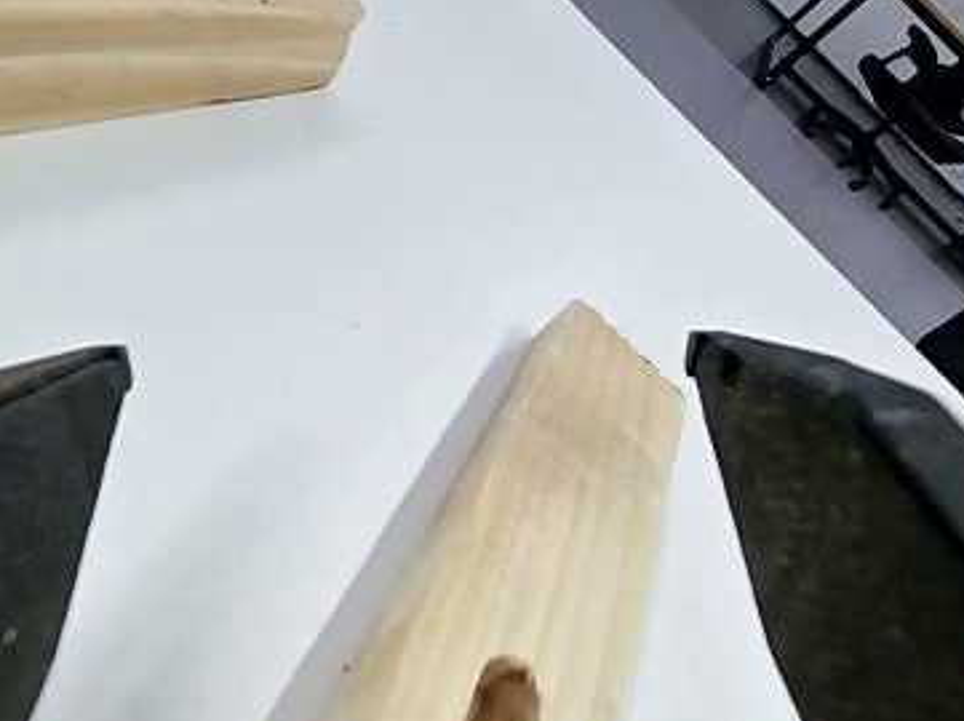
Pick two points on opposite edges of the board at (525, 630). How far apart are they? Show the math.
Actual span ~ 4.1 cm
Edge pixels: (413, 568), (627, 688)
Span in the image = sqrt((627 - 413)**2 + (688 - 568)**2) = 245 px
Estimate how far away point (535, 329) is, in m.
0.224
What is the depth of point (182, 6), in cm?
16.6
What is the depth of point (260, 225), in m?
0.183
